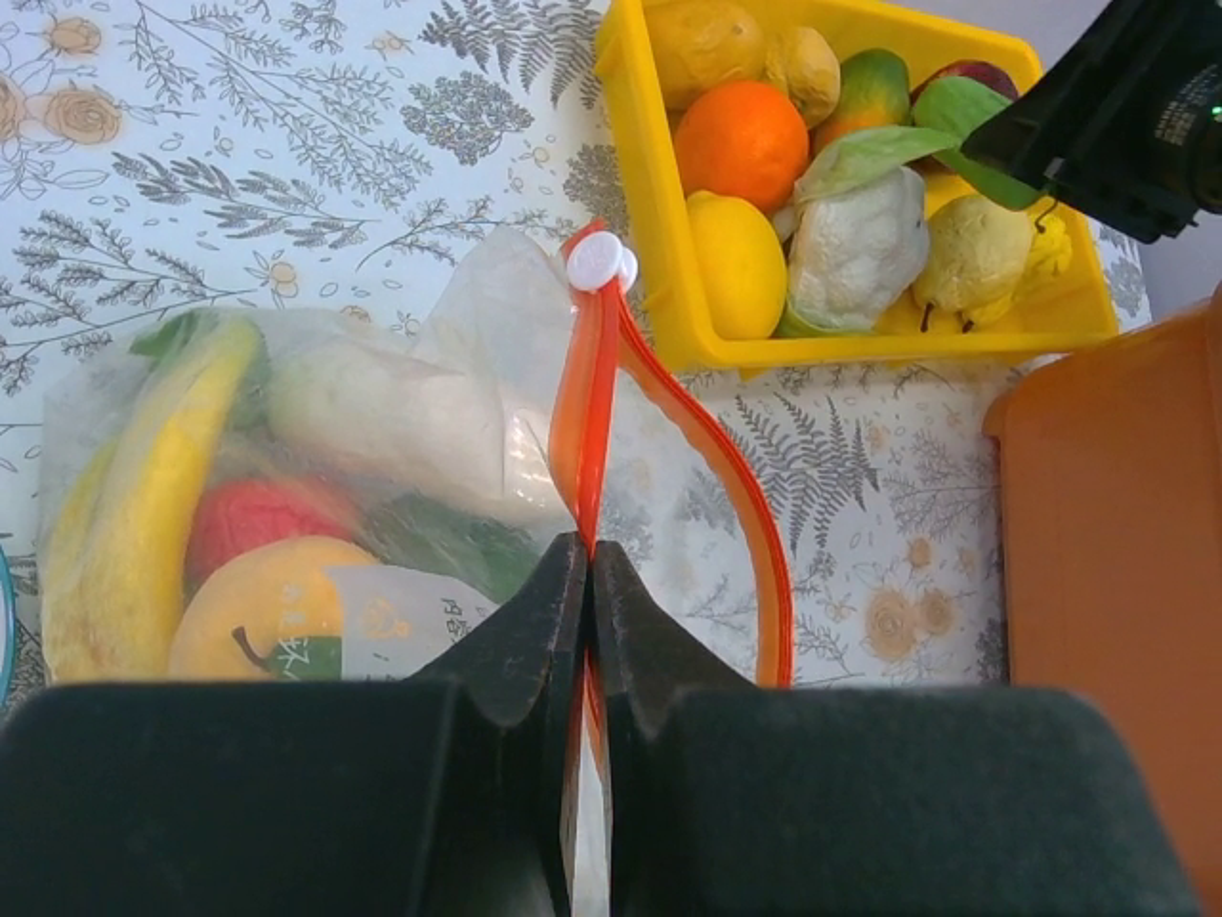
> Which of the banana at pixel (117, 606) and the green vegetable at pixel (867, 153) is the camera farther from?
the green vegetable
